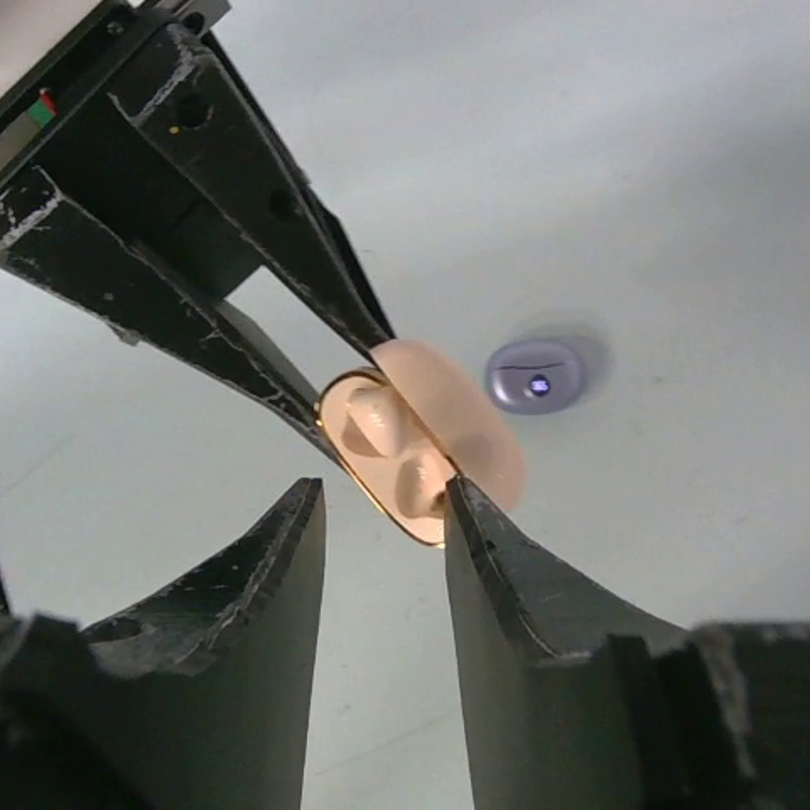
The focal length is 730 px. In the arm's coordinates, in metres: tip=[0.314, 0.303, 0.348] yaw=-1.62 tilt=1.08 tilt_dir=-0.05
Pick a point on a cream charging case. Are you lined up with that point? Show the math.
Cream charging case: at (414, 426)
Spot straight below the gripper: (386, 504)
Error right in the image: about 0.007 m
Error up in the image: about 0.019 m
Image right, in the arm's axes = (cos(yaw), sin(yaw)) = (cos(-1.62), sin(-1.62)) = (-0.049, -0.999)
Image up, in the arm's axes = (-sin(yaw), cos(yaw)) = (0.999, -0.049)
Move = error right * image right + error up * image up = 0.007 * (-0.049, -0.999) + 0.019 * (0.999, -0.049) = (0.019, -0.008) m
Target = tip + move = (0.314, 0.303) + (0.019, -0.008) = (0.333, 0.295) m
Distance to move = sqrt(0.019^2 + (-0.008)^2) = 0.021 m
Lined up (within 0.02 m)? 0.021 >= 0.02, so no
